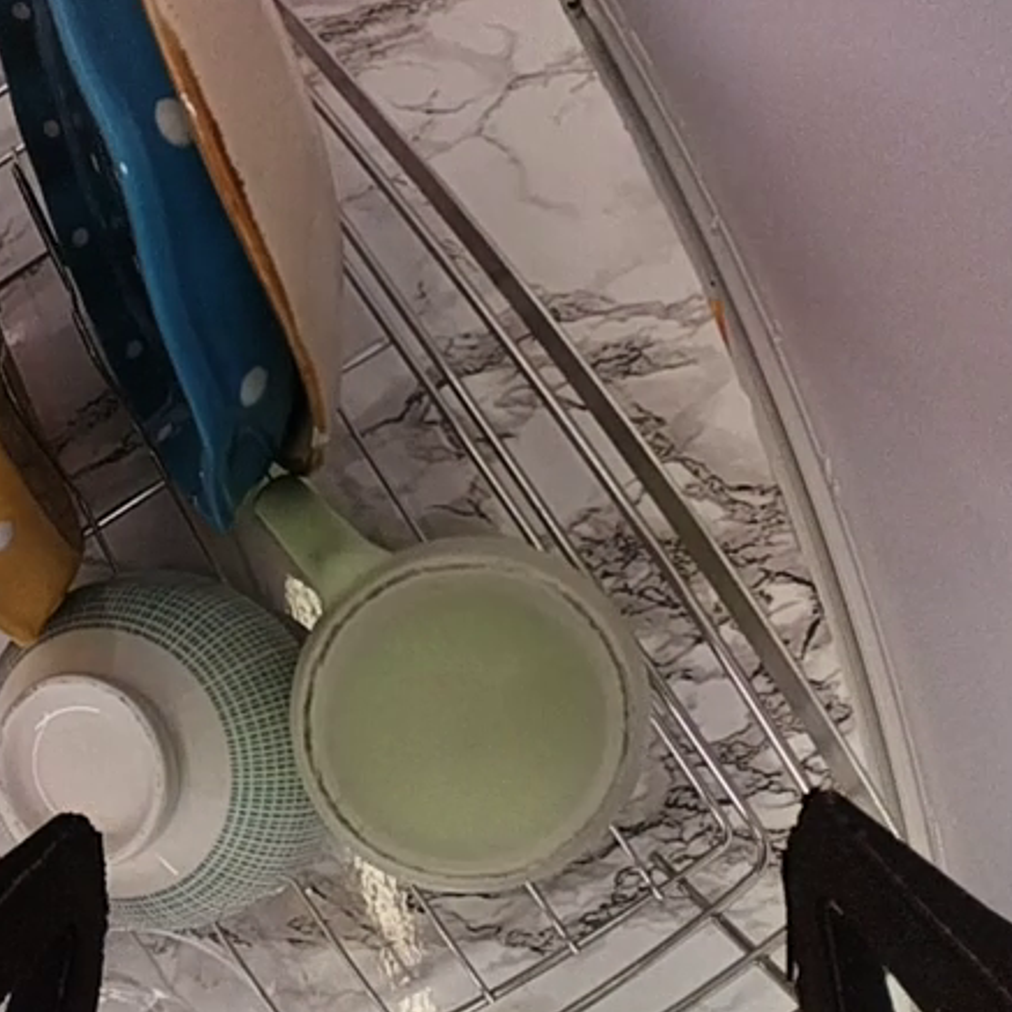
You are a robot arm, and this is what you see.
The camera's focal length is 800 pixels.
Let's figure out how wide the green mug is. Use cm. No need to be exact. 6
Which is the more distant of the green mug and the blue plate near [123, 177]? green mug
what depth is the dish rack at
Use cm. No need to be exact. 23
